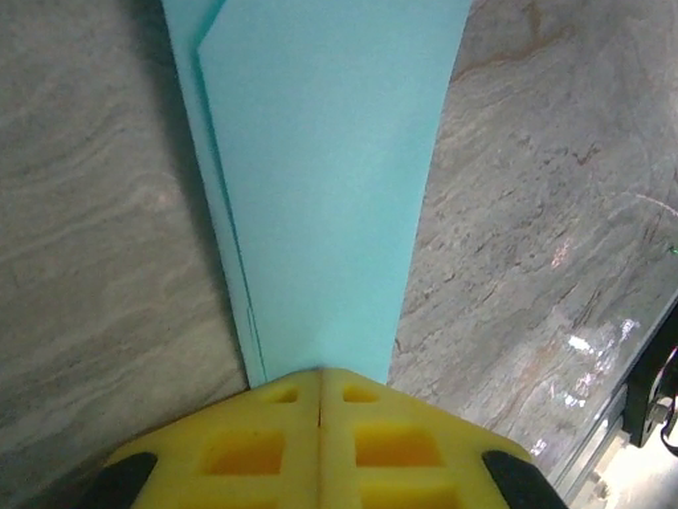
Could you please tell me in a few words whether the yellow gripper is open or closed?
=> It looks closed.
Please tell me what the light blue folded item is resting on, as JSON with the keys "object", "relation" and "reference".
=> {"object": "light blue folded item", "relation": "on", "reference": "grey streaked surface"}
What would it take, sideways and vertically, for the arm to point at the long folded paper at (329,138)? Round it. Answer in a sentence.
=> Move 0 cm to the right and 5 cm up to align with the long folded paper at (329,138).
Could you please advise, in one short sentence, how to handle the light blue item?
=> Hold it gently by its edges so that it doesn't crease or tear.
